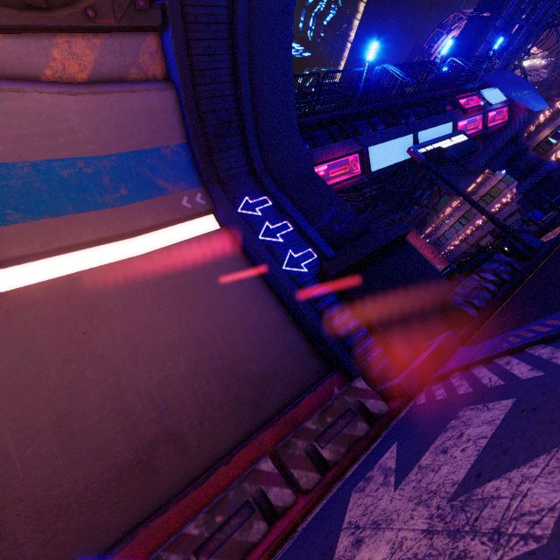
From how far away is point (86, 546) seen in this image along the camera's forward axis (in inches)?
201

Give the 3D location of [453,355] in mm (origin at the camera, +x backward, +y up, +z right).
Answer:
(-6535, -1767, 4054)

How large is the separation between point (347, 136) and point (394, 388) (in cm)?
1464

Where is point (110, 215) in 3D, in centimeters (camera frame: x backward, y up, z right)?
(-877, 202, -531)

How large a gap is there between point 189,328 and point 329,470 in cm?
502

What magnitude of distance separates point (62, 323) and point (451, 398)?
8.82 meters

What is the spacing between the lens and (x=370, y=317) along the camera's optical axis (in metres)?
8.68

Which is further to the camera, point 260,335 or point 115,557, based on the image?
point 260,335

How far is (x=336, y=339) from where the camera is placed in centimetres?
819

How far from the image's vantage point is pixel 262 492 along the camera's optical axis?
16.8ft

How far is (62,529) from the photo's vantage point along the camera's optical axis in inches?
202

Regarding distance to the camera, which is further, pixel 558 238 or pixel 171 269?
pixel 558 238

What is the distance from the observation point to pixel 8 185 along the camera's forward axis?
7.41 m

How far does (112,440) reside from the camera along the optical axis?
6.09 metres

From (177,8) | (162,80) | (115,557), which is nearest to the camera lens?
(115,557)

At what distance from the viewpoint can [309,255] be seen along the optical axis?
9938 millimetres

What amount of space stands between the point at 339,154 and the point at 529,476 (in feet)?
49.4

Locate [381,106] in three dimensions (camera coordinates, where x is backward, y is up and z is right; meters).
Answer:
(-18.78, 11.65, 6.84)

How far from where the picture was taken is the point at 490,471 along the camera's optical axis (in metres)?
2.72

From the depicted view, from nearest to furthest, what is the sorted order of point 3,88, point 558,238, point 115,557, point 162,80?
point 115,557 → point 3,88 → point 162,80 → point 558,238

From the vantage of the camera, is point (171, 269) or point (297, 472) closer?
point (297, 472)

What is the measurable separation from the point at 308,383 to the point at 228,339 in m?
2.65

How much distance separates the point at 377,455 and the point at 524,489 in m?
2.89
